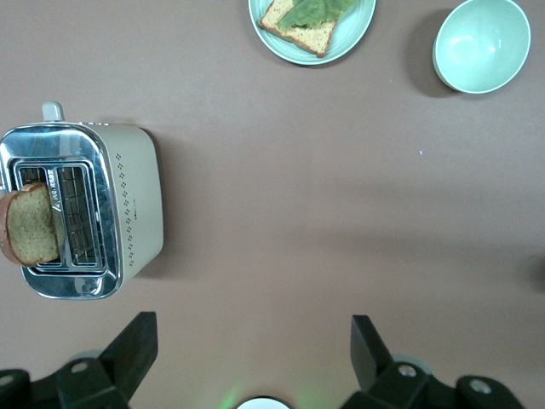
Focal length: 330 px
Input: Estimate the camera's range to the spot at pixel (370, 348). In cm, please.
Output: Somewhere near 12.0 centimetres.
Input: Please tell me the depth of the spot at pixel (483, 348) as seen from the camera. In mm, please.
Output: 647 millimetres.
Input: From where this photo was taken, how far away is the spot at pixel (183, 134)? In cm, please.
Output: I'd say 59.1 centimetres.
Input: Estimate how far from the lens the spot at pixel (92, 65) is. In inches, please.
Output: It's about 22.6 inches away.
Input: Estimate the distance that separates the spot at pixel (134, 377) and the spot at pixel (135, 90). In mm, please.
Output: Approximately 560 millimetres.
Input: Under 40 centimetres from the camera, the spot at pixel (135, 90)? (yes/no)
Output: no
